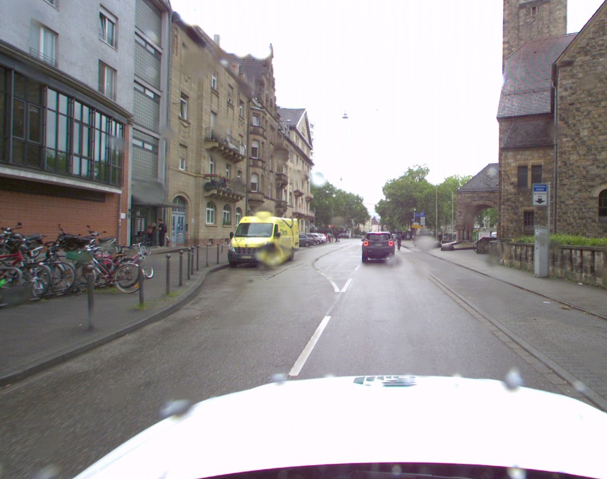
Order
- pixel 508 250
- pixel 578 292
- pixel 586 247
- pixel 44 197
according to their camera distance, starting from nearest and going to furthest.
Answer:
pixel 578 292
pixel 586 247
pixel 508 250
pixel 44 197

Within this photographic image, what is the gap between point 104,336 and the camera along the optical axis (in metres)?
6.05

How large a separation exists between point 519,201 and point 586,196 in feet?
13.6

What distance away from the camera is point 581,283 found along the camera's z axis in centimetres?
958

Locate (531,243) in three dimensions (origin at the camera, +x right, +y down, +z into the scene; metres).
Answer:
(8.92, 0.17, 13.47)

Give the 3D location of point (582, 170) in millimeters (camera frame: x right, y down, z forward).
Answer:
(14488, -3532, 17290)

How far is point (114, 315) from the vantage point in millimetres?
7332

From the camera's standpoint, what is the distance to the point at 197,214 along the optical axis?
3099 centimetres

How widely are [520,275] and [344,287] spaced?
21.6 ft

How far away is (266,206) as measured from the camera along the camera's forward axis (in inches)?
1925

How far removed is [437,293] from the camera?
930 cm

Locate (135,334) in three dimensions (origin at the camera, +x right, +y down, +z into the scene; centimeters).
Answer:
(-245, 142, 646)

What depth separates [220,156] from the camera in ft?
113

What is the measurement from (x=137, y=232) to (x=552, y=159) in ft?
82.3

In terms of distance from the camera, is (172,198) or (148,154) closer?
(148,154)

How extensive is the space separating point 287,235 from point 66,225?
9.80m

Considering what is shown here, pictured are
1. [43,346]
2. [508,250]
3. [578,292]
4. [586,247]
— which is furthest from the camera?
[508,250]

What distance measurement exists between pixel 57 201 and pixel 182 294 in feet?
40.5

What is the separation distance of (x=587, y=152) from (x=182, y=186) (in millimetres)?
25927

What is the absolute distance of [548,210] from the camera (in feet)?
66.3

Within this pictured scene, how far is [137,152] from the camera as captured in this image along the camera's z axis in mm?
24888

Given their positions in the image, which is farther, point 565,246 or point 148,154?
point 148,154

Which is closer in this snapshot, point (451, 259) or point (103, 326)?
point (103, 326)
